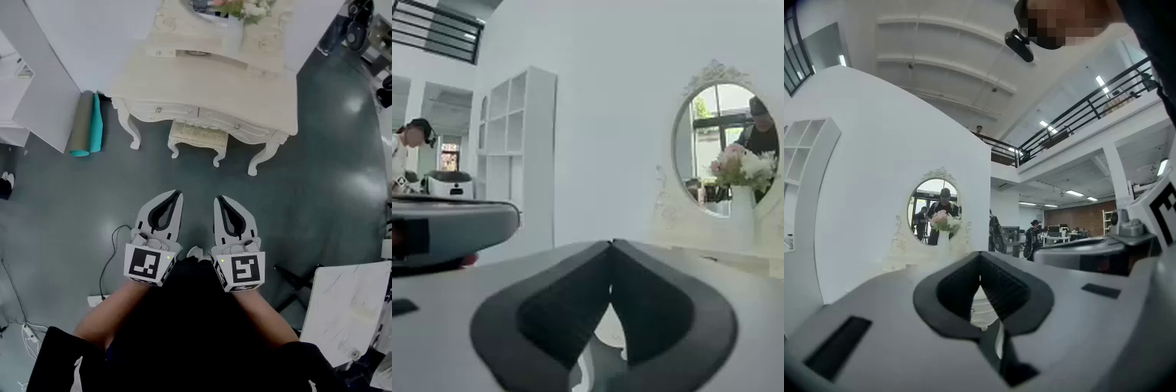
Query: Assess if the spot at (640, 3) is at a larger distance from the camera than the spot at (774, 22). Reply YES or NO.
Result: YES
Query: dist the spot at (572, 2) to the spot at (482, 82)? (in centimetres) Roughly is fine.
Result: 197
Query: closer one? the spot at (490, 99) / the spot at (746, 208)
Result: spot at (746, 208)
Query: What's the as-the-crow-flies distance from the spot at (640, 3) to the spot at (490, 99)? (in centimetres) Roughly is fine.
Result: 159
